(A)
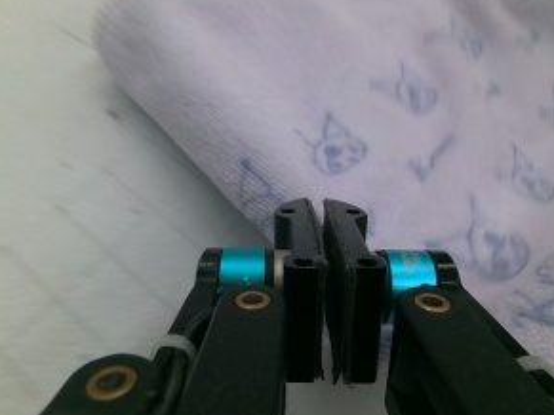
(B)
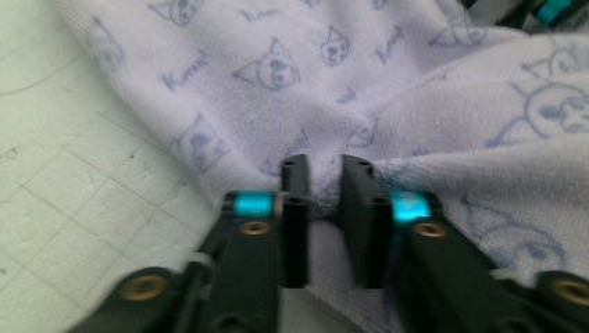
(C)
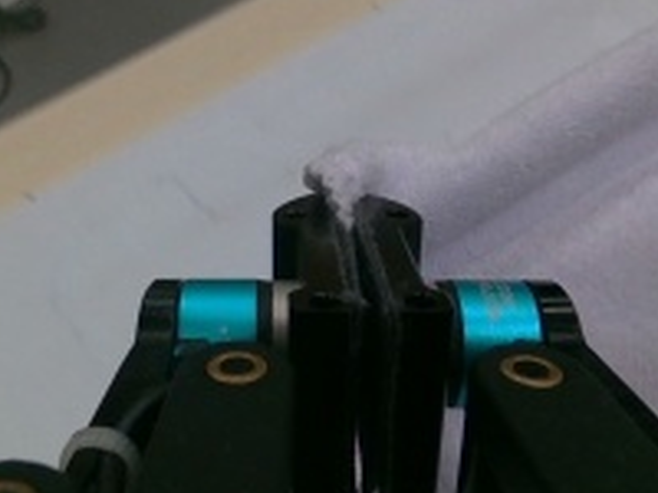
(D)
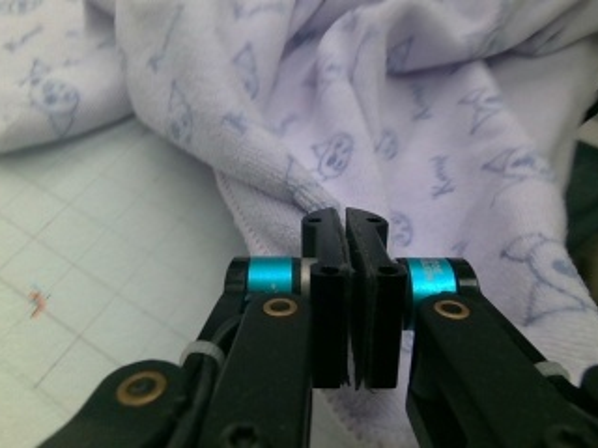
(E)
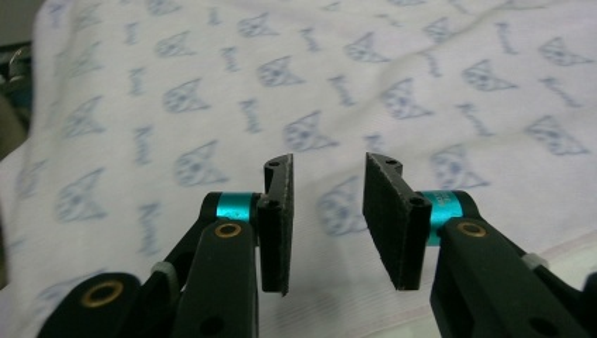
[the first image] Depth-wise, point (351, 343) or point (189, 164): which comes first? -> point (351, 343)
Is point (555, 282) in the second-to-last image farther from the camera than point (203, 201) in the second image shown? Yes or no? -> yes
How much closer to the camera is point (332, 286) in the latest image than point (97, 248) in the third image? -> 17.0 cm
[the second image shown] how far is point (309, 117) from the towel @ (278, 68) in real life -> 2.6 cm
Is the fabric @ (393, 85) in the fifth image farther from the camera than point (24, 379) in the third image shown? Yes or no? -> no
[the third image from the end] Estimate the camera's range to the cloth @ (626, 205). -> 25.2 cm
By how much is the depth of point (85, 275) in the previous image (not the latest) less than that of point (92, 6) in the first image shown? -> 3.5 cm
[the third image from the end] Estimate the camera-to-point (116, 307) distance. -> 27.5 cm
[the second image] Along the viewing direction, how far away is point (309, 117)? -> 11.5 cm
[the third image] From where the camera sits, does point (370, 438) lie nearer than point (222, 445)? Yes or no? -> no
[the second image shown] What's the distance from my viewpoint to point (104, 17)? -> 12.0 cm
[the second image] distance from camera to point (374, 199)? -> 8.0 cm
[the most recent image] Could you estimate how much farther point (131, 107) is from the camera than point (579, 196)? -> 4.0 cm
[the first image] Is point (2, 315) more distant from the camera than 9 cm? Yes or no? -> yes
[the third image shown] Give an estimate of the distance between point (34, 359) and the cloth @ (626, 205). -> 22.1 cm
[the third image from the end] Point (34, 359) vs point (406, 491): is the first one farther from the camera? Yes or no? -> yes
